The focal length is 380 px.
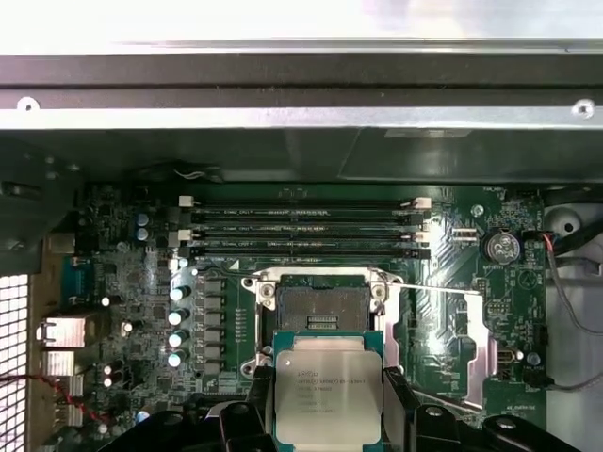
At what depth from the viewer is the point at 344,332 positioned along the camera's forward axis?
159 millimetres

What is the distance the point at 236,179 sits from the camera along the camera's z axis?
0.242 metres

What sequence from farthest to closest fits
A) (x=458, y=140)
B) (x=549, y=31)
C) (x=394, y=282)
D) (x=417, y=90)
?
1. (x=549, y=31)
2. (x=394, y=282)
3. (x=458, y=140)
4. (x=417, y=90)

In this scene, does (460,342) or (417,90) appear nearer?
(417,90)

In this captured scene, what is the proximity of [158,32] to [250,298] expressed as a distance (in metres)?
0.201

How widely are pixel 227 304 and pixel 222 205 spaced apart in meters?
0.063

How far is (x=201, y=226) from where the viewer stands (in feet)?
0.778

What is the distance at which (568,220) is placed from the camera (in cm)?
25.3

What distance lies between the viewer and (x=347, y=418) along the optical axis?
150 millimetres

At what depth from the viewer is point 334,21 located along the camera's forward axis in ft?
0.856

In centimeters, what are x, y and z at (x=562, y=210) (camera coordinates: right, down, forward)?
(18.0, -1.4, 25.5)

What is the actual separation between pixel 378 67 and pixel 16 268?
20.7 cm

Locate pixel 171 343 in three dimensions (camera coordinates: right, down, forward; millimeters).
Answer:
(-80, 70, 231)

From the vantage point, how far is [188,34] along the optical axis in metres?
0.265

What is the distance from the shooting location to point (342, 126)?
0.301 feet

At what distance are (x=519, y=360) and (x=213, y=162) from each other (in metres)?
0.225

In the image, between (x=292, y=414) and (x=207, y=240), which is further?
(x=207, y=240)

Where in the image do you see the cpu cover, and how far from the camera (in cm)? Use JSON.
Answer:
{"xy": [479, 328], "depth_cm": 18.5}
